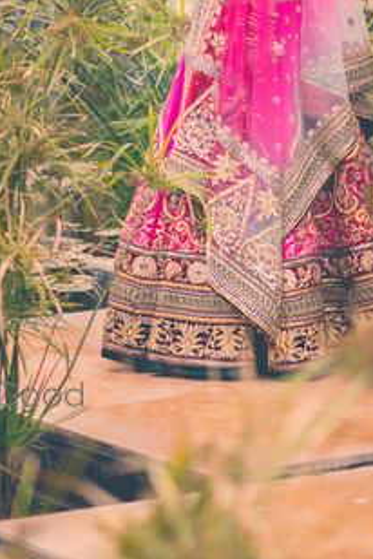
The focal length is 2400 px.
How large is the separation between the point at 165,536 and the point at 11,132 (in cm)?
238

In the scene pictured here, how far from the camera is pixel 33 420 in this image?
4.75 meters

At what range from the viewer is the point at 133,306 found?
5517 millimetres

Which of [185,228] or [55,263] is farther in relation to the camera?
[185,228]

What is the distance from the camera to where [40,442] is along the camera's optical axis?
510cm

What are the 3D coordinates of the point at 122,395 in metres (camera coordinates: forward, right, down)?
(5.32, -0.14, 0.26)

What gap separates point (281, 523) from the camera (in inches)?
166

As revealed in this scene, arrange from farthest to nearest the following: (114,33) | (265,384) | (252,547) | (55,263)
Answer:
1. (114,33)
2. (265,384)
3. (55,263)
4. (252,547)

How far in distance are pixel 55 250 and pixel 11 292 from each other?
115 millimetres

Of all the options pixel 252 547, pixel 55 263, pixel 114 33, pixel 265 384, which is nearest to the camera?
pixel 252 547

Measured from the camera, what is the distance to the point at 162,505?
7.34ft

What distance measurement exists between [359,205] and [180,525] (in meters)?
3.33

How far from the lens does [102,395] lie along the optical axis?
5319 millimetres

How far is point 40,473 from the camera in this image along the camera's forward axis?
16.8ft

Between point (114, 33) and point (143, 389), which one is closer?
point (143, 389)

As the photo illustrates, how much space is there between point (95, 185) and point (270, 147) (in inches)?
29.8

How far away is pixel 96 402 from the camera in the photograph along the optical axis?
5249 millimetres

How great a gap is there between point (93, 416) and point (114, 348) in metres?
0.51

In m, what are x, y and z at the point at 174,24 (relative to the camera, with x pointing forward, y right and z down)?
(6.75, -0.03, -0.72)

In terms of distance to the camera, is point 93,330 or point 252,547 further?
point 93,330

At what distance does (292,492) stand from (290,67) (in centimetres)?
128

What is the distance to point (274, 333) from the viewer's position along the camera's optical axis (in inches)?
211

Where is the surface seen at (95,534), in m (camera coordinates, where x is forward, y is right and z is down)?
(4.24, -0.16, 0.45)
